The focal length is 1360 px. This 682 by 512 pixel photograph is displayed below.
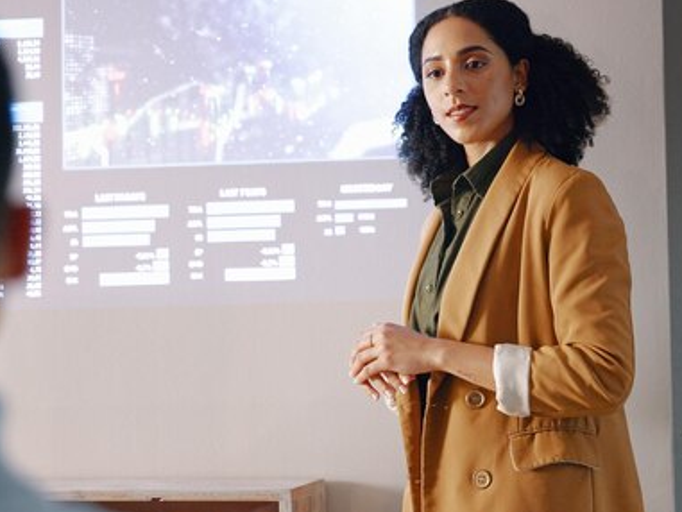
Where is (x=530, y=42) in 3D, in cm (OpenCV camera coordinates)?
(29, -33, 209)

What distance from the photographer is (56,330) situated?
328cm

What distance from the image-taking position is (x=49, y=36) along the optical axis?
10.8 feet

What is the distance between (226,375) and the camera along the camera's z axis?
3.22m

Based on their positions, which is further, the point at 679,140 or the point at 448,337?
the point at 679,140

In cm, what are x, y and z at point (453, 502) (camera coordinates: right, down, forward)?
(16, 35, 191)

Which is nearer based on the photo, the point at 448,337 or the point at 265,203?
the point at 448,337

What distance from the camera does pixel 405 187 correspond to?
10.2 ft

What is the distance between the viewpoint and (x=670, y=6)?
3.49 m

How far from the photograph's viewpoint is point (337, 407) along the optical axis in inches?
124

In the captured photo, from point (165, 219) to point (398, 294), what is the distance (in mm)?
582

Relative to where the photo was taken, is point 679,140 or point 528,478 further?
point 679,140

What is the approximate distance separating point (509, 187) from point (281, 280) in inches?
51.6

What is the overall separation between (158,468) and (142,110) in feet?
2.79

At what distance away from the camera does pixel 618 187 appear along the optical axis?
10.1ft

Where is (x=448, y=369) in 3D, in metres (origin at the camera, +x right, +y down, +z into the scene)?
(0.15, 0.16, 1.87)

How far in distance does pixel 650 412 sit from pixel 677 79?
3.07 feet

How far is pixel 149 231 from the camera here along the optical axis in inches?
128

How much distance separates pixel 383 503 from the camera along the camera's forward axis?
10.3 ft

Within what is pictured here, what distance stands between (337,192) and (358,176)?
0.06m

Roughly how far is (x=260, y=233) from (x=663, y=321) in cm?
94
